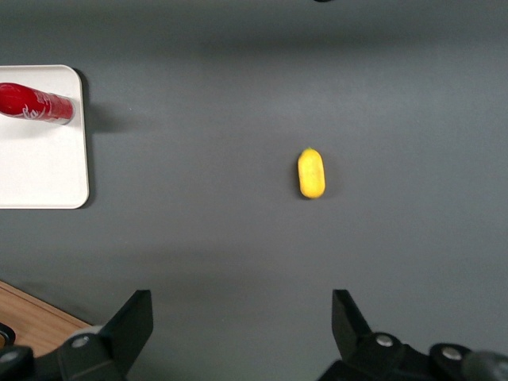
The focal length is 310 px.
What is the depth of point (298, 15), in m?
0.544
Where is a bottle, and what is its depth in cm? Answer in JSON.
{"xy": [36, 104], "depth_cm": 46.9}
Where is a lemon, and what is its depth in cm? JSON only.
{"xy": [310, 173], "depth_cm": 53.1}
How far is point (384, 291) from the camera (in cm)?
59.4
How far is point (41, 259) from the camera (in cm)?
60.3
